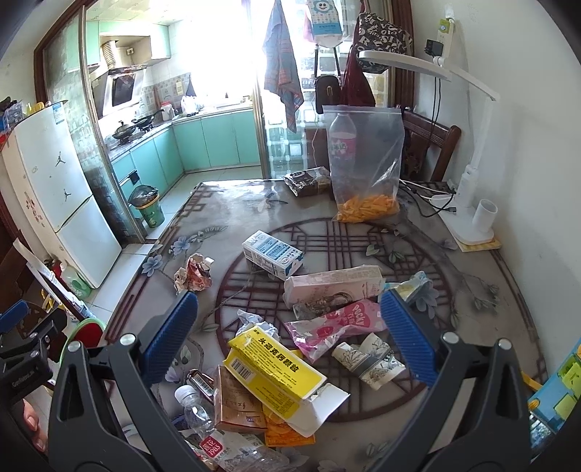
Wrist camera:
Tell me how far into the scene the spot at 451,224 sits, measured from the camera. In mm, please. 455 millimetres
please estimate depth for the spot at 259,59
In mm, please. 852 millimetres
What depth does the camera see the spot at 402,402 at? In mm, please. 203 millimetres
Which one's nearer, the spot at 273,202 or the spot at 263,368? The spot at 263,368
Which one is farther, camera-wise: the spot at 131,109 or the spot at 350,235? The spot at 131,109
